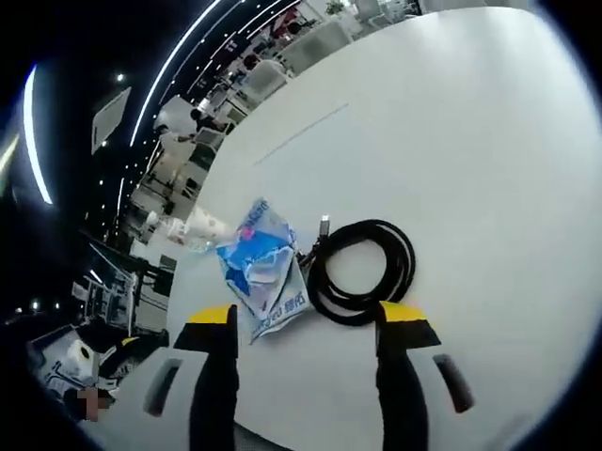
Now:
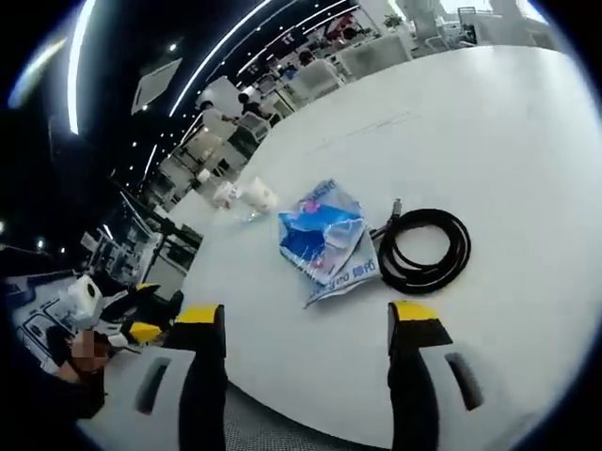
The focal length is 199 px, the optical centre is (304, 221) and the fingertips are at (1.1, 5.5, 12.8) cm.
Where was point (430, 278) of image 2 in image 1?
[366, 306]
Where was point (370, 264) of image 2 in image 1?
[299, 297]
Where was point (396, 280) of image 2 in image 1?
[329, 311]
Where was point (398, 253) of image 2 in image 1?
[329, 280]
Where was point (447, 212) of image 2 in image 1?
[384, 221]
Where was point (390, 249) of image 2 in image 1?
[322, 275]
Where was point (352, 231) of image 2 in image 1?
[279, 262]
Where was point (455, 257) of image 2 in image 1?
[397, 274]
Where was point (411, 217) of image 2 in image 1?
[342, 234]
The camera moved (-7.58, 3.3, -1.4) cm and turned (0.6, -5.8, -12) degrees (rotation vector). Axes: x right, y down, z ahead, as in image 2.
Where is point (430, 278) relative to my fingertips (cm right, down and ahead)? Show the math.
In image 1: (366, 306)
Lens distortion: too large to triangulate
Depth ~ 16.9 cm
Right of the camera ~ 12.9 cm
Down from the camera ~ 5.8 cm
Offset = (right, down, depth) - fingertips = (12.9, 5.8, 16.9) - (1.1, 5.5, 12.8) = (11.8, 0.3, 4.1) cm
If I closed now, would that point be between the fingertips? no
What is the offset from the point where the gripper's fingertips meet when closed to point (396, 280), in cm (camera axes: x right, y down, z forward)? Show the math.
In image 1: (329, 311)
Lens distortion: too large to triangulate
Depth ~ 19.1 cm
Right of the camera ~ 9.8 cm
Down from the camera ~ 6.3 cm
Offset = (right, down, depth) - fingertips = (9.8, 6.3, 19.1) - (1.1, 5.5, 12.8) = (8.7, 0.8, 6.3) cm
If I closed now, would that point be between the fingertips? no
